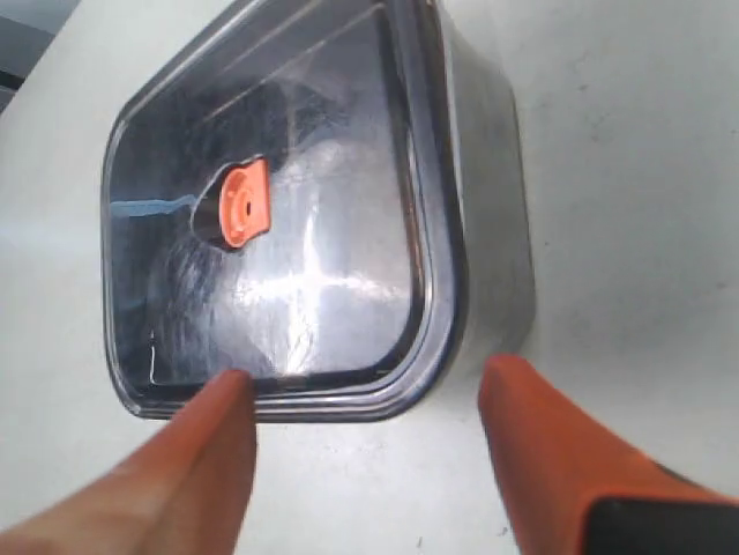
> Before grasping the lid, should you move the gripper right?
no
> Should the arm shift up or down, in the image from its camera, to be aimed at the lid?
up
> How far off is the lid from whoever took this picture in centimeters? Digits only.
20.2
